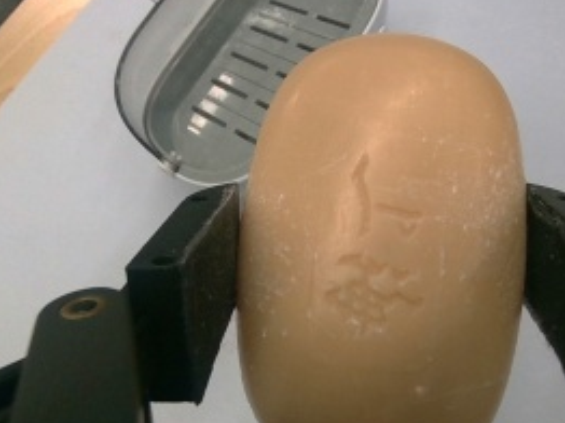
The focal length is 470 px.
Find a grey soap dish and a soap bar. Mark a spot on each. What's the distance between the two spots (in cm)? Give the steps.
Grey soap dish: pixel (238, 22), depth ≈ 22.9 cm
Soap bar: pixel (380, 279), depth ≈ 7.8 cm
Difference across the image ≈ 12.5 cm
Depth difference = 22.9 - 7.8 = 15.1 cm
Straight-line distance = √(difference across the image² + depth difference²) = √(12.5² + 15.1²) = 19.6 cm
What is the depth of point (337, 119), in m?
0.084
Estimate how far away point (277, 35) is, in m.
0.224
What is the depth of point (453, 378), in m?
0.081
